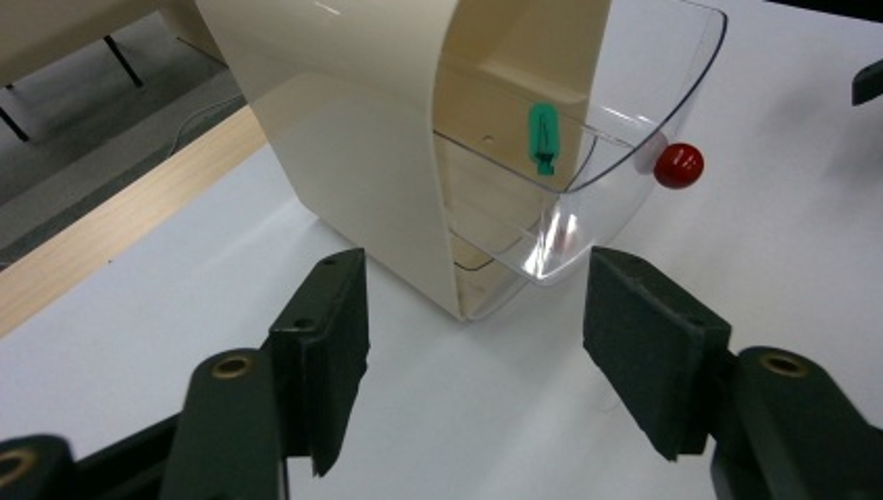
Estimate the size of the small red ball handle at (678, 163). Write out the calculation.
Real size ≈ 1.7 cm
Opposite edges: (678, 142), (678, 188)
Size in the image = 188 - 142 = 46 px
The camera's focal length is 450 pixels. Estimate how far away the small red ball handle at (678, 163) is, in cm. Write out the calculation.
Distance = focal length × real size / size in the image = 450 × 1.7 / 46 = 16.6 cm
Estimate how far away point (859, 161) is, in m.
0.339
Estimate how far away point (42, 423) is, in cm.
28.2
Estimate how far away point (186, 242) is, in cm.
35.7
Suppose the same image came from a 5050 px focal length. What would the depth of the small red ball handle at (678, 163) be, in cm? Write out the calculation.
Distance = focal length × real size / size in the image = 5050 × 1.7 / 46 = 186.6 cm
